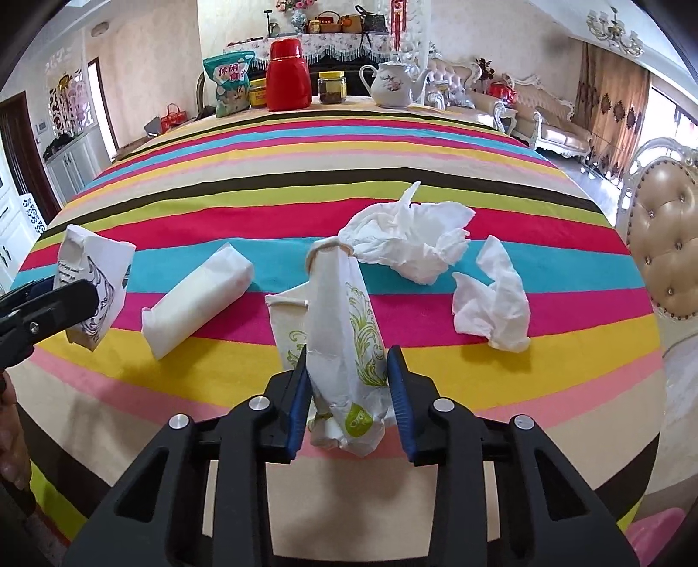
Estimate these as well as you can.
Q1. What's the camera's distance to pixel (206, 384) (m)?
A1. Somewhere near 0.145 m.

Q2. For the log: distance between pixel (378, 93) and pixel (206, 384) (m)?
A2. My estimate is 0.793 m.

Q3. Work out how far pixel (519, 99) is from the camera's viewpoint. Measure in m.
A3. That's 2.480 m.

